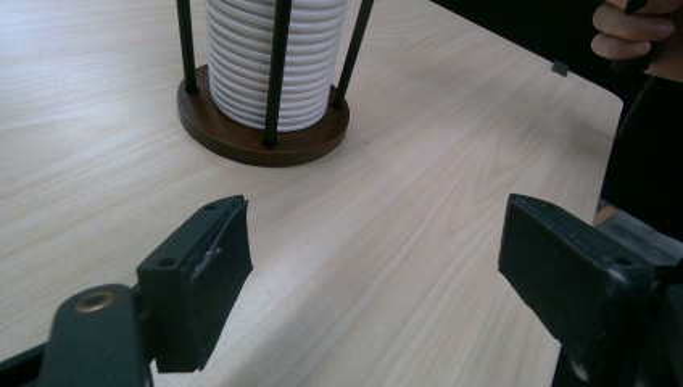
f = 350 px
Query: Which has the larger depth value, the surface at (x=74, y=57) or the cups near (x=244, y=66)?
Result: The surface at (x=74, y=57)
